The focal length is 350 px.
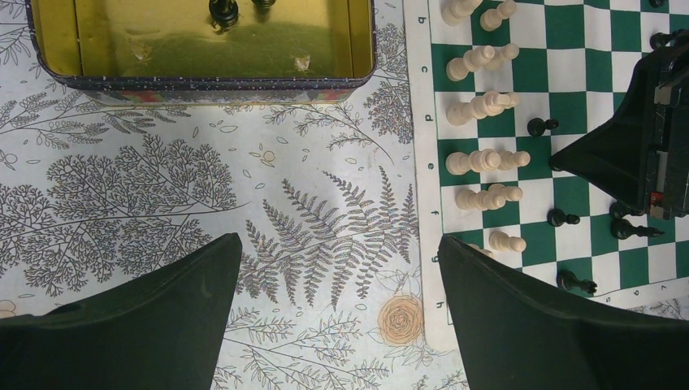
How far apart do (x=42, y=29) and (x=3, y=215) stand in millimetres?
113

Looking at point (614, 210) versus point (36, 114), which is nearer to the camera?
point (36, 114)

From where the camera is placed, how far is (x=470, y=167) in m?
0.26

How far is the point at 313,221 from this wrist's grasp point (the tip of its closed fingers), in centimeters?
10.3

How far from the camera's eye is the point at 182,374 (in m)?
0.10

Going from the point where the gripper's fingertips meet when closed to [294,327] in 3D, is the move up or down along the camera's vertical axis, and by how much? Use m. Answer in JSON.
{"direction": "down", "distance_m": 0.073}

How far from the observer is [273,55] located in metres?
0.23

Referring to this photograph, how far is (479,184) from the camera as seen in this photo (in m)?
0.28

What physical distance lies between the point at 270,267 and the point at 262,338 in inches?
1.96

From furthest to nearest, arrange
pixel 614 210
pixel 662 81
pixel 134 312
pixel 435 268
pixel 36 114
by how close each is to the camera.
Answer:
pixel 614 210 → pixel 435 268 → pixel 36 114 → pixel 662 81 → pixel 134 312

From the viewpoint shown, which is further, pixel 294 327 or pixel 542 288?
pixel 294 327

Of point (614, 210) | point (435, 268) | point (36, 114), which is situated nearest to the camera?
point (36, 114)

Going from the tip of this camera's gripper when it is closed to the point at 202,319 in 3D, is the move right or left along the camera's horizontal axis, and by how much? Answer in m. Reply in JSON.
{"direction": "left", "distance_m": 0.043}

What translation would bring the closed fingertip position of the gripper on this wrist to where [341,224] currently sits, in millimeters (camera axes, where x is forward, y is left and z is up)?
(106, 2, 0)

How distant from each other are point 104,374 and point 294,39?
22.5 centimetres

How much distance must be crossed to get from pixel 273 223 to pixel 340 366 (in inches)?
4.66

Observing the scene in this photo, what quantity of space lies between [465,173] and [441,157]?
22mm

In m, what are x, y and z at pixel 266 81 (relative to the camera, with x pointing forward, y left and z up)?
(0.188, 0.043, 0.063)

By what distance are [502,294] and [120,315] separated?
88 mm

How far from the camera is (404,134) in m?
0.27

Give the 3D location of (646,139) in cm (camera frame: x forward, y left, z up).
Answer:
(20.1, -17.5, 3.5)

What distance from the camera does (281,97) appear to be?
0.22m

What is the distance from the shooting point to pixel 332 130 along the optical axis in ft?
0.82

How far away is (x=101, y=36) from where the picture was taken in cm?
20.9

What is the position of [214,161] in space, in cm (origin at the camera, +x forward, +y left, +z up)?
(23.1, 8.8, 2.5)

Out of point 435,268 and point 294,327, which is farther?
point 435,268

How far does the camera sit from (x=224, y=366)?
9.31 inches
